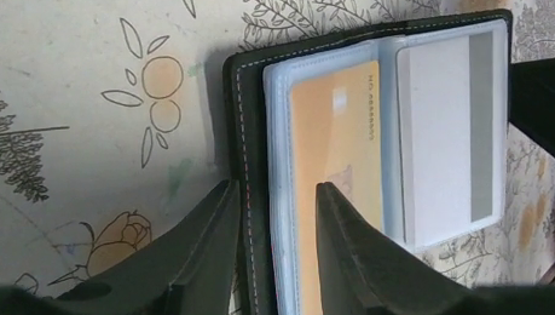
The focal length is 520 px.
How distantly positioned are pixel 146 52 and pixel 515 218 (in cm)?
34.5

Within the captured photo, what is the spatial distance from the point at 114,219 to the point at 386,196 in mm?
101

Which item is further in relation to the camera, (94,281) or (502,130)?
(502,130)

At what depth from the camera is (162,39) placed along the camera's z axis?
0.429 feet

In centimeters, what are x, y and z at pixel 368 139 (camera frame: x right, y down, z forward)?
(3.1, -0.6, 18.0)

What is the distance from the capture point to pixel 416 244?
0.20m

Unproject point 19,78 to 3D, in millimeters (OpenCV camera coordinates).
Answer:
(-53, -16, 106)

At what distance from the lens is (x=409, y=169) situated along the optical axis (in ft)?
0.62

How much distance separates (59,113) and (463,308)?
0.10m

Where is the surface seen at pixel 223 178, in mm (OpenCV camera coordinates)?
(-16, 6, 154)

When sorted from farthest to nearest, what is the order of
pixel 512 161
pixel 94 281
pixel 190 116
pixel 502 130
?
pixel 512 161 > pixel 502 130 > pixel 190 116 > pixel 94 281

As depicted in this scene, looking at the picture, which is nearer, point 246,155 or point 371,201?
point 246,155

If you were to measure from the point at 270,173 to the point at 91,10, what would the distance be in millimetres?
69

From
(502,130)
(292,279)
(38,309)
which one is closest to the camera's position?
(38,309)

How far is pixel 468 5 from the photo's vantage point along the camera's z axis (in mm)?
274

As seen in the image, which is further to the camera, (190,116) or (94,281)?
(190,116)

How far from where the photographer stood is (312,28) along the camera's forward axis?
0.18 metres

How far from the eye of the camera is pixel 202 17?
0.14 meters

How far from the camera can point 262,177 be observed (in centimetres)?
15.6

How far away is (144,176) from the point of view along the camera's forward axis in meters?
0.13

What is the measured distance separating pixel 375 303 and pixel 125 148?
0.08 meters

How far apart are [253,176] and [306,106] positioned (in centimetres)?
2.7

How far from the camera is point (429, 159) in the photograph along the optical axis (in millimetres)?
195
